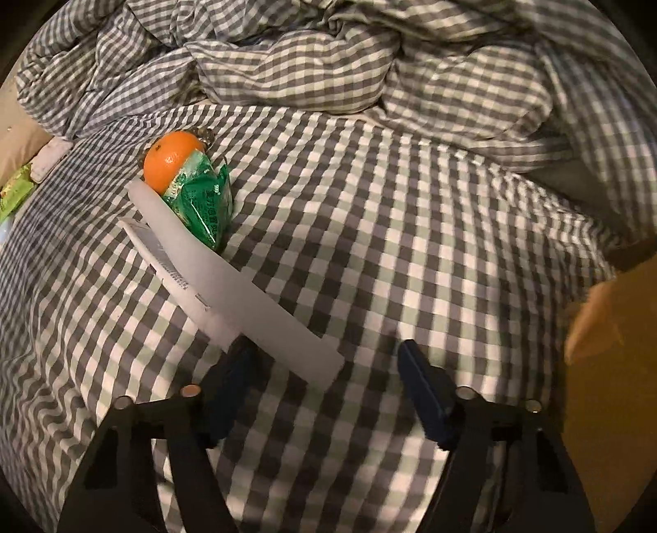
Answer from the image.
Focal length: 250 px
In camera coordinates, pixel (484,151) has a depth of 7.6 in.
Comparing pixel (432,206) with pixel (270,453), the nearer to the camera is pixel (270,453).
In camera coordinates, pixel (336,147) has a depth of 8.0 in.
In this photo, of pixel (176,401) and pixel (419,151), the one closer to the camera is pixel (176,401).
